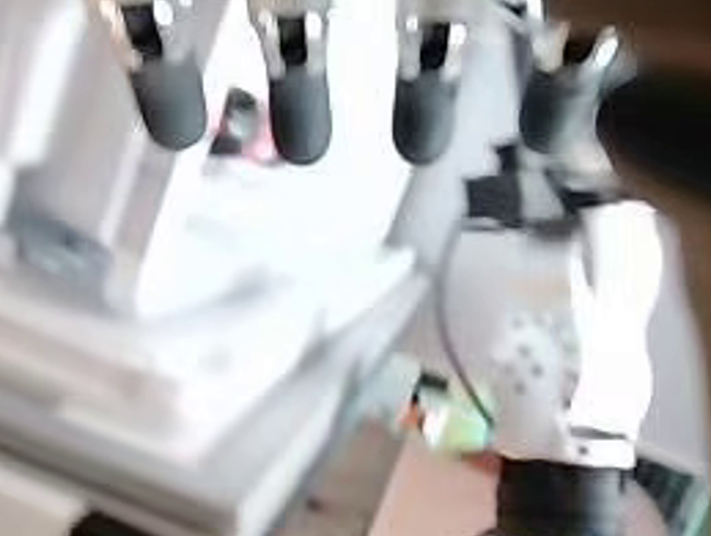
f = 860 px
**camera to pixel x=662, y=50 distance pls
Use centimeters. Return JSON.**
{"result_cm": 6.7}

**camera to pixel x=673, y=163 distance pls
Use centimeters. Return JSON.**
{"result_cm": 7.1}

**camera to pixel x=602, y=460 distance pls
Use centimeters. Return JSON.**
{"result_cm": 35.3}

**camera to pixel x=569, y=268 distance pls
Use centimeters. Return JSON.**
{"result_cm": 35.7}

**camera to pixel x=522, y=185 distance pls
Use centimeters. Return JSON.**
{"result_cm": 36.8}

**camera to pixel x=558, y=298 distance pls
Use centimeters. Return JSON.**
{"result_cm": 35.7}

